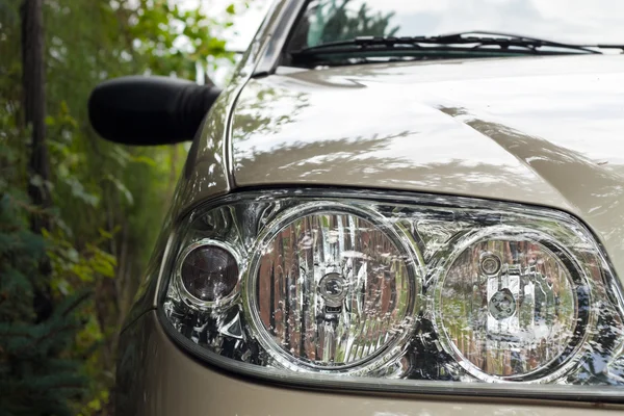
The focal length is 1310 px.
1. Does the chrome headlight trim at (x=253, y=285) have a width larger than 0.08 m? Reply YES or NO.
YES
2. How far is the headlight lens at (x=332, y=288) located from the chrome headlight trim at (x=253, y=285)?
Roughly 0.08 m.
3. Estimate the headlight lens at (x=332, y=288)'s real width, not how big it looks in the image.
Best guess: 0.17 m.
